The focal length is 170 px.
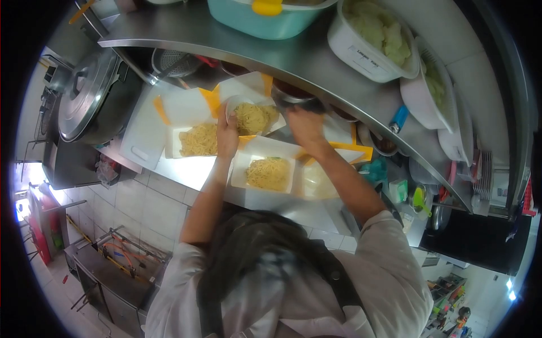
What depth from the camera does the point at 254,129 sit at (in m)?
0.53

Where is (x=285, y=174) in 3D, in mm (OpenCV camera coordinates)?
(15, 13, 598)

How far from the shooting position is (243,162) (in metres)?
0.59

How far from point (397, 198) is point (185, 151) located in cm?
94.9

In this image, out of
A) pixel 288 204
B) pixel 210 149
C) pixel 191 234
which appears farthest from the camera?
pixel 288 204

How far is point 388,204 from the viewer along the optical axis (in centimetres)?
59.6

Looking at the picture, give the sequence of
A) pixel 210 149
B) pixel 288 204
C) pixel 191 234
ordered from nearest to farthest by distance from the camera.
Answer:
pixel 191 234, pixel 210 149, pixel 288 204

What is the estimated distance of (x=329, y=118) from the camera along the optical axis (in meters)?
0.67

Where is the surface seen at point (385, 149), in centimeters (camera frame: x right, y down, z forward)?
(43.8, -8.8, 62.7)

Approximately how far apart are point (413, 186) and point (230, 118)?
1.02 m

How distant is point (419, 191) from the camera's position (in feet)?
2.50

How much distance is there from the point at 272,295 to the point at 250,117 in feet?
1.58

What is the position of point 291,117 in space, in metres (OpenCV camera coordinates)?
(0.027, -0.132, 0.417)

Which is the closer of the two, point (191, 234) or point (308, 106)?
point (191, 234)

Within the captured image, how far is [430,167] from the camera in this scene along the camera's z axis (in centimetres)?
35.2

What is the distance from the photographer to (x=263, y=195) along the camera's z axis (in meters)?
0.60

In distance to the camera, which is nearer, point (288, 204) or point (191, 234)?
point (191, 234)

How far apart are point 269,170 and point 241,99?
0.26 m

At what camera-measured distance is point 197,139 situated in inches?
21.06

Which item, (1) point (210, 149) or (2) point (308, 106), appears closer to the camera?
(1) point (210, 149)

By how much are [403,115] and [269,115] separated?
415 millimetres

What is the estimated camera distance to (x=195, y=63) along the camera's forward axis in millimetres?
506

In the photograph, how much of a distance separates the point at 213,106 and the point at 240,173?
0.807ft
